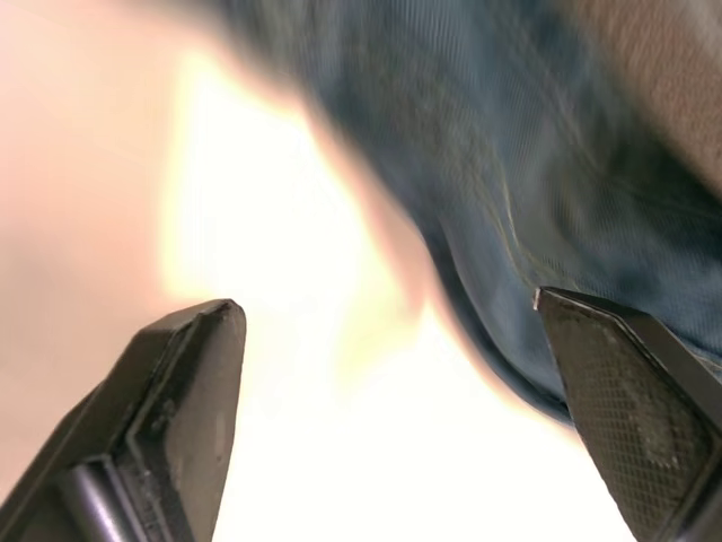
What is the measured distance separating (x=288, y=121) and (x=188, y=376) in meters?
0.065

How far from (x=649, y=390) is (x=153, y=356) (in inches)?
2.89

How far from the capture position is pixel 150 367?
6.3 centimetres

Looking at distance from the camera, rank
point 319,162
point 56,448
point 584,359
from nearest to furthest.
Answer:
point 56,448 → point 584,359 → point 319,162

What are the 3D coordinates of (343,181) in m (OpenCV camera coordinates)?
(-0.004, -0.021, 0.115)

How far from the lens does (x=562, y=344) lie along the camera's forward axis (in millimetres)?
89

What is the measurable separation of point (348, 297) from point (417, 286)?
0.022 meters

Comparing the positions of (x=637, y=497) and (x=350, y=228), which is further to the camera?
(x=350, y=228)

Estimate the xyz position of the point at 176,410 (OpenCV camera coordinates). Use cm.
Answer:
(-2.6, 2.1, 6.3)

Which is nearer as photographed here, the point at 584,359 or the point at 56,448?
the point at 56,448

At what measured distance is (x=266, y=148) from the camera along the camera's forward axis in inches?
4.19

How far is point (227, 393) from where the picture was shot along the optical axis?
86 mm

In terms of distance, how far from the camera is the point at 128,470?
0.054m

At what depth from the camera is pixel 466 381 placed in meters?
0.146

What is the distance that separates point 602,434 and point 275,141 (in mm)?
92

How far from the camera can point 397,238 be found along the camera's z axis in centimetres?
12.5

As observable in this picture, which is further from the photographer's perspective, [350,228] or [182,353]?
[350,228]

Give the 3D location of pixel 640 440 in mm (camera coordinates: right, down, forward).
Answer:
(44, 28, 67)

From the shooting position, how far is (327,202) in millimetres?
116

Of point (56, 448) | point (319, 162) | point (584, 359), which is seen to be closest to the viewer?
point (56, 448)

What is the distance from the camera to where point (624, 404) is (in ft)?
0.226
